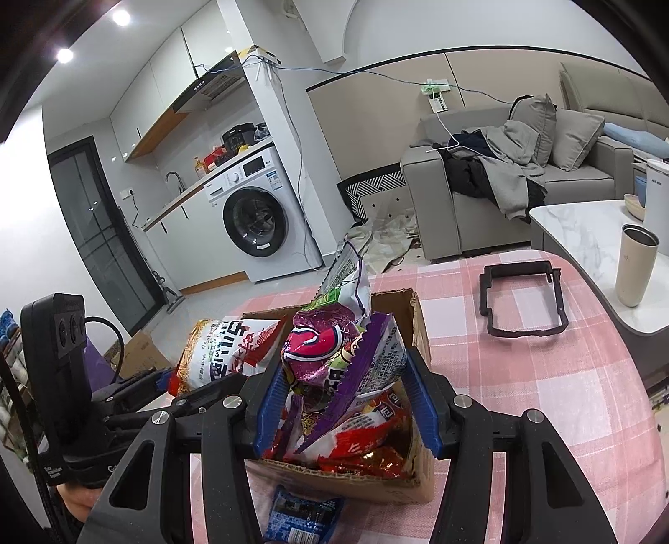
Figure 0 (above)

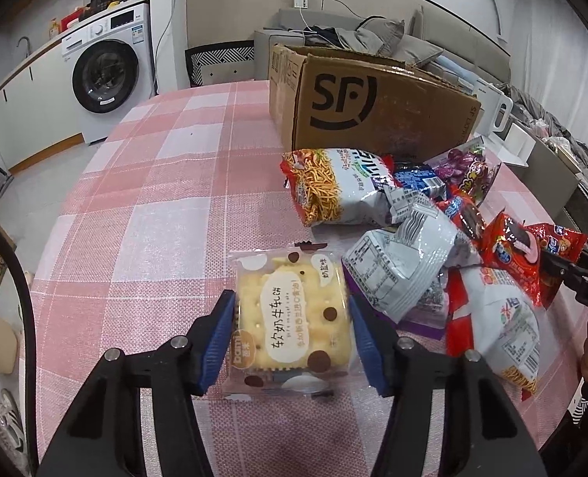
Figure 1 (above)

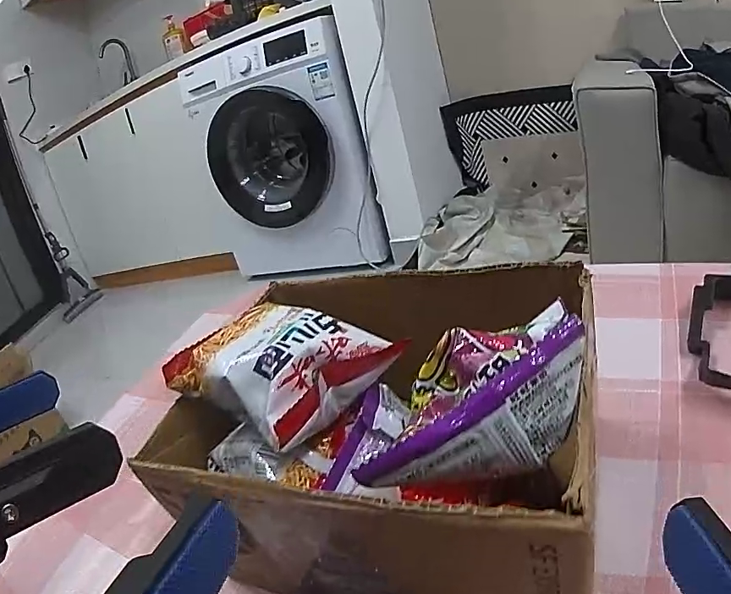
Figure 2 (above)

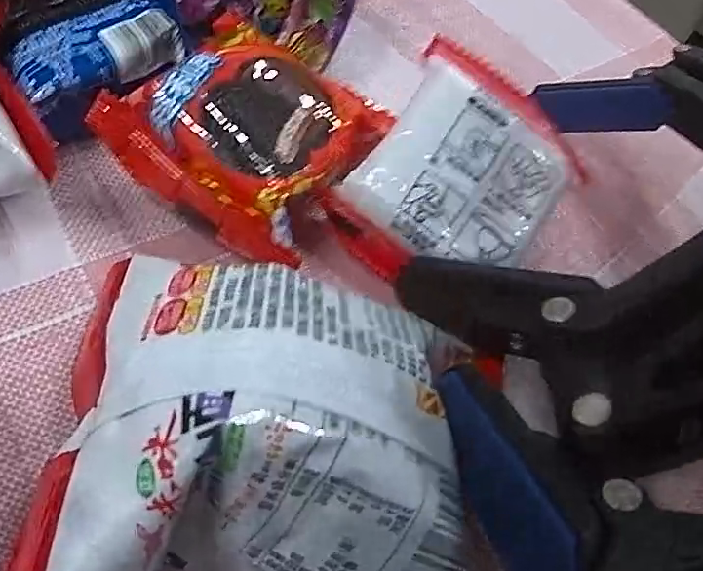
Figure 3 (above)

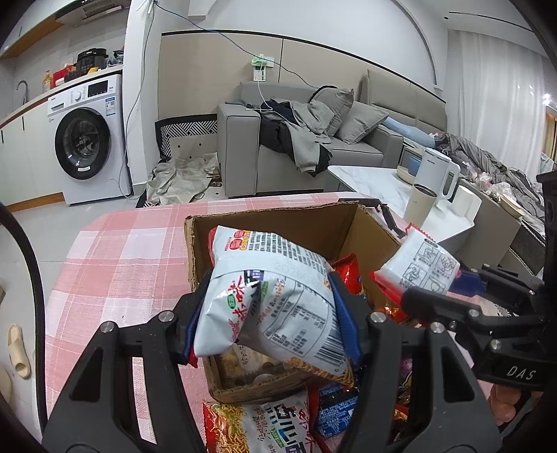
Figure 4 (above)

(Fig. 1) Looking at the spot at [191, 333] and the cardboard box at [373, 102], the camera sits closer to the spot at [191, 333].
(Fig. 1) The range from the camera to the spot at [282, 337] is 0.10 metres.
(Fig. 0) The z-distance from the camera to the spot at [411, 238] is 1.53 metres.
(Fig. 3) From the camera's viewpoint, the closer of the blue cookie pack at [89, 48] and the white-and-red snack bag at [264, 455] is the white-and-red snack bag.
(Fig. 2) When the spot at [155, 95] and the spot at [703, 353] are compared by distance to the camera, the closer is the spot at [703, 353].
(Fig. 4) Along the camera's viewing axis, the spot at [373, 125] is 1.45 metres out.
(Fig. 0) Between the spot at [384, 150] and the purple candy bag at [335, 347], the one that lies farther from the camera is the spot at [384, 150].
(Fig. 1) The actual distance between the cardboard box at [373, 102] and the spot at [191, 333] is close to 0.20 metres.
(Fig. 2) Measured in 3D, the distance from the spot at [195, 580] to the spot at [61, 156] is 2.74 metres.
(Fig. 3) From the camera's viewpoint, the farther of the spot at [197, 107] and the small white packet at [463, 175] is the small white packet at [463, 175].
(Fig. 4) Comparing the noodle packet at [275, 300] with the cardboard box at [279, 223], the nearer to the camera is the noodle packet.
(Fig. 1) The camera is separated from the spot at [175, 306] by 0.13 metres.
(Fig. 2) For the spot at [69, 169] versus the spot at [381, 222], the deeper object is the spot at [69, 169].
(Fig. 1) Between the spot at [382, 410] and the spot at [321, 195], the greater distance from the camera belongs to the spot at [321, 195].
